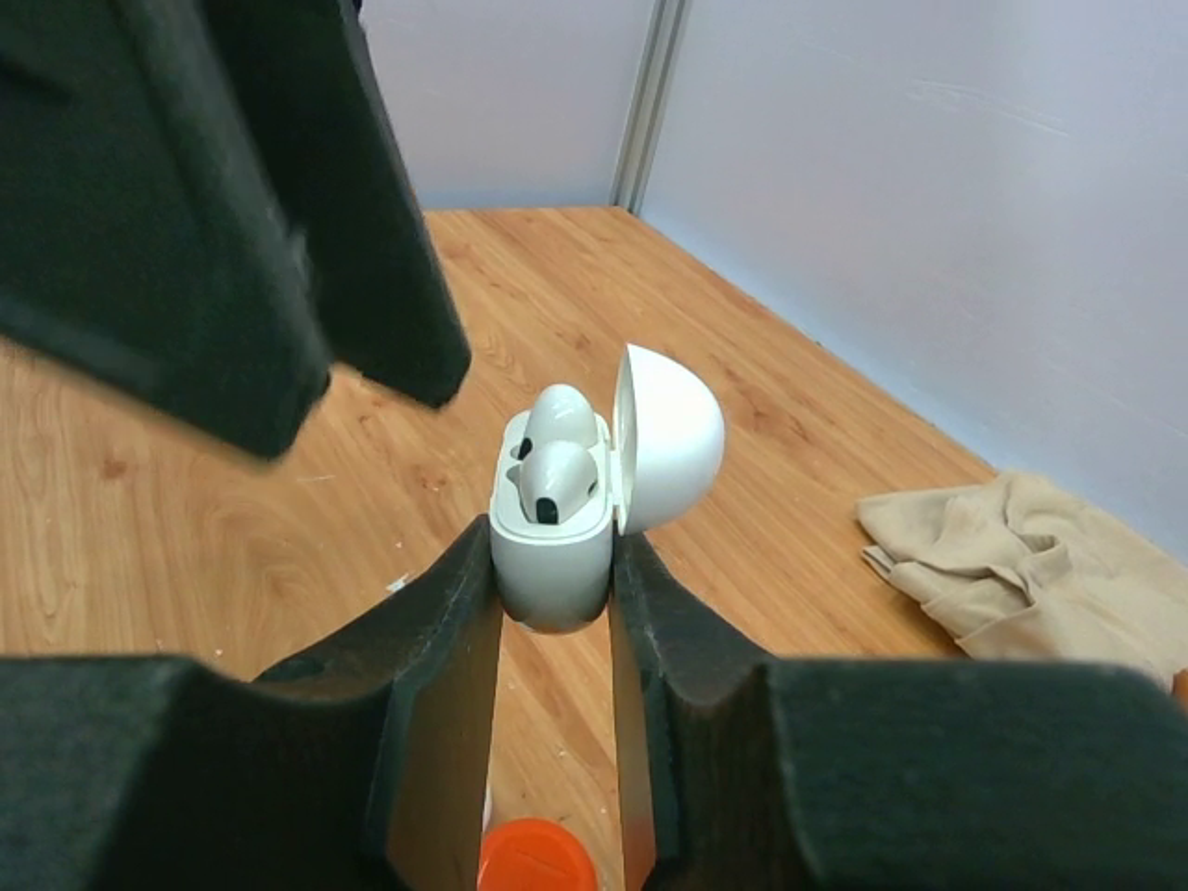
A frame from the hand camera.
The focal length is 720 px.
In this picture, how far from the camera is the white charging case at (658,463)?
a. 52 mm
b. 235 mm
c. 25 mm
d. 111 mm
d

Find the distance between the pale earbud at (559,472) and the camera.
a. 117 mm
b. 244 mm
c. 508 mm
a

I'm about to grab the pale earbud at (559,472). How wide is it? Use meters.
0.013 m

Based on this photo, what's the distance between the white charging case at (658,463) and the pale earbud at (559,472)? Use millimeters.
16 mm

